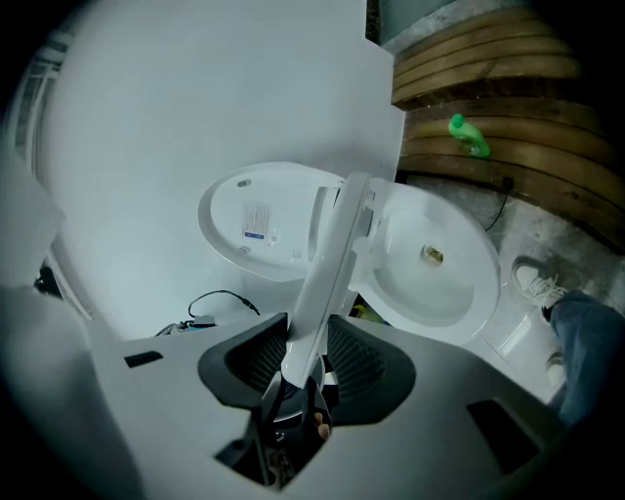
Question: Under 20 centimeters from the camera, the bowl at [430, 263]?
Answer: no

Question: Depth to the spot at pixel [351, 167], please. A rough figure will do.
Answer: 59 centimeters

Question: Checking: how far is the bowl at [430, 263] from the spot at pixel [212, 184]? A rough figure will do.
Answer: 84 centimeters

